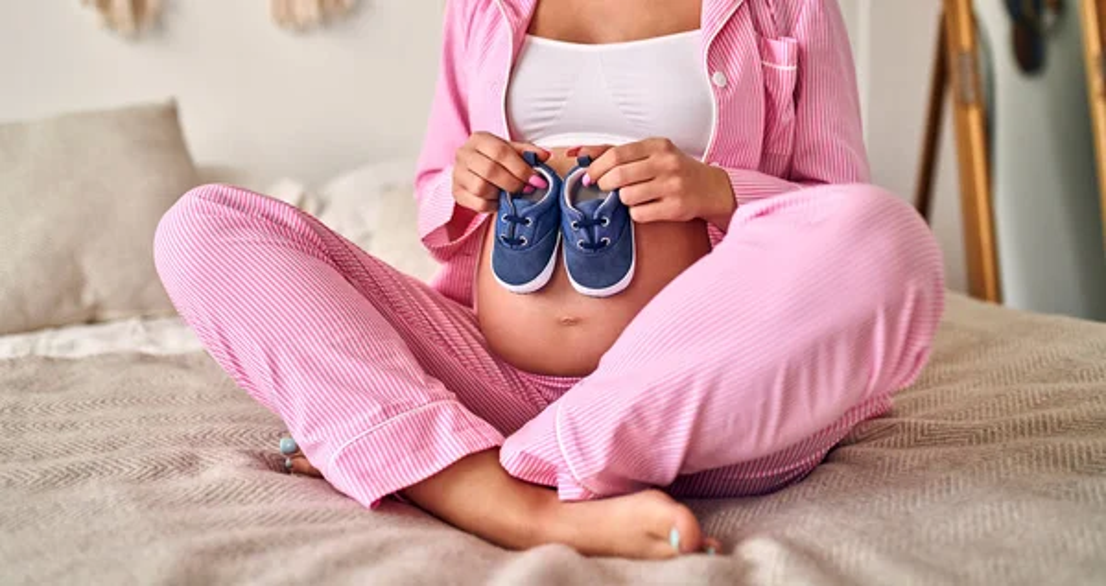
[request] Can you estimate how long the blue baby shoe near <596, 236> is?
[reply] 0.12 m
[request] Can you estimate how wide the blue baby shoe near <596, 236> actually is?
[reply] 0.06 m
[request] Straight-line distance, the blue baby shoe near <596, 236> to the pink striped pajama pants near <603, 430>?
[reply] 0.20 m
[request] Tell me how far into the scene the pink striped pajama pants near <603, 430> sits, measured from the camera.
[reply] 1.28 m
